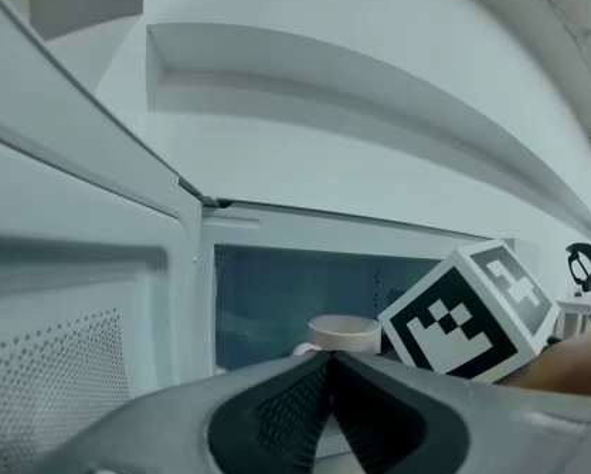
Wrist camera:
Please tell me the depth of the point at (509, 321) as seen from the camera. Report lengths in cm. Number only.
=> 6.0
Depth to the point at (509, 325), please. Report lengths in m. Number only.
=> 0.060
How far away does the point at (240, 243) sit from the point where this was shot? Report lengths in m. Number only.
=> 0.164
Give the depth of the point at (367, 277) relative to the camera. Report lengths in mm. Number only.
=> 440
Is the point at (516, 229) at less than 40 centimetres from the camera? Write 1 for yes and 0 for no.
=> 0
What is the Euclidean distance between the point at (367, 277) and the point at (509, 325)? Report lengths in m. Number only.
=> 0.389
